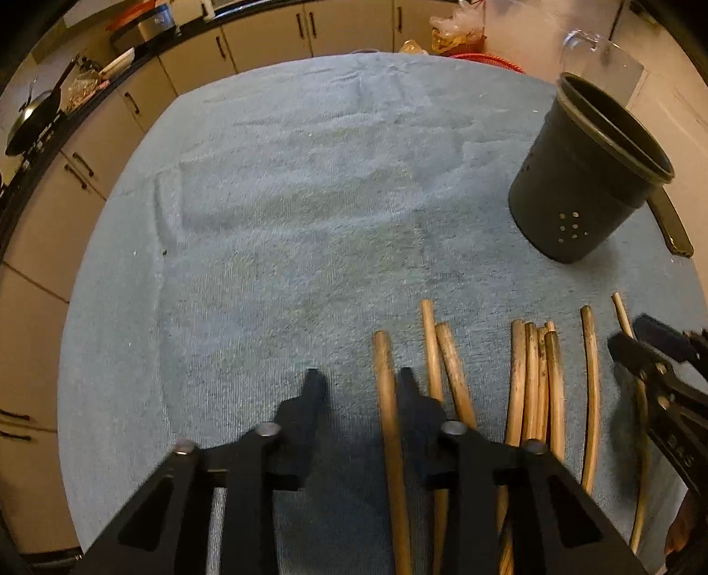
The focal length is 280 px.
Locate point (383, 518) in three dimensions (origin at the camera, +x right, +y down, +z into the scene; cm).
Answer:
(1.5, 11.4, 10.2)

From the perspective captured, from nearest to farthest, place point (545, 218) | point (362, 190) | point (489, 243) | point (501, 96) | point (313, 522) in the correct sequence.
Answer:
1. point (313, 522)
2. point (545, 218)
3. point (489, 243)
4. point (362, 190)
5. point (501, 96)

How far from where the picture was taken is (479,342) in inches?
5.36

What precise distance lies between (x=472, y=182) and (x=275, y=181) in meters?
0.145

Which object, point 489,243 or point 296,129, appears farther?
point 296,129

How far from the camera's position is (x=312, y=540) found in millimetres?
97

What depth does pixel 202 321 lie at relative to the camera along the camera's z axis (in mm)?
149

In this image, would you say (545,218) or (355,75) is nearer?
(545,218)

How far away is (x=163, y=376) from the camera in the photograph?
0.136 metres

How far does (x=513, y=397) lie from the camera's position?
0.390 ft

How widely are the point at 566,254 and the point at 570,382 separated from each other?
79mm

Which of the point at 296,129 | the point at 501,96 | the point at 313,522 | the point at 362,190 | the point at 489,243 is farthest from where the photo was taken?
the point at 501,96

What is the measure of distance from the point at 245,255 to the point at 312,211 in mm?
51

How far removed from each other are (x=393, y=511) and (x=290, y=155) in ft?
0.807

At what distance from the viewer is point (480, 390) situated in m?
0.126

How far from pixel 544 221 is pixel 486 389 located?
100 millimetres

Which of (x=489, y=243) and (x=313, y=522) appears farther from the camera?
(x=489, y=243)

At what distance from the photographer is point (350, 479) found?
11.2cm

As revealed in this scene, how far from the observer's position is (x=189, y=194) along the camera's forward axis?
0.640ft

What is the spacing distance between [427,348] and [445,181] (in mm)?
122

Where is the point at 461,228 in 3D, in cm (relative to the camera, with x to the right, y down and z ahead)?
(6.8, -3.9, 16.6)

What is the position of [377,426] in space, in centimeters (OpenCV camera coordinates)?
(1.2, 6.7, 12.2)

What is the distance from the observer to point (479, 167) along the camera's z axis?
7.45 inches
